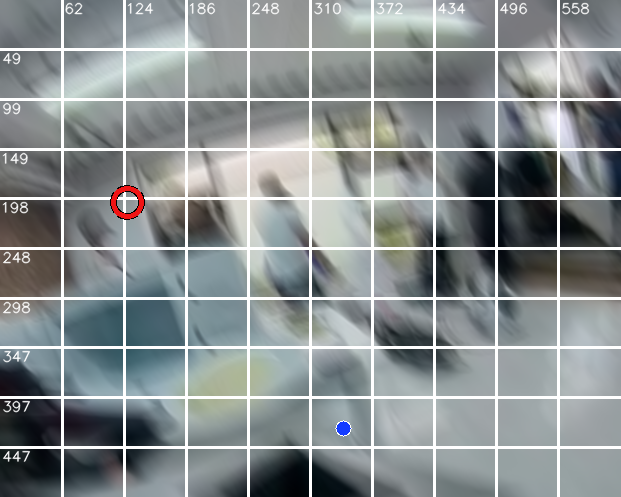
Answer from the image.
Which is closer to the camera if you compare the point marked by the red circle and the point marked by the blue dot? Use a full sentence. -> Of the point marked by the red circle and the point marked by the blue dot, the lower depth value goes to the point marked by the blue dot.
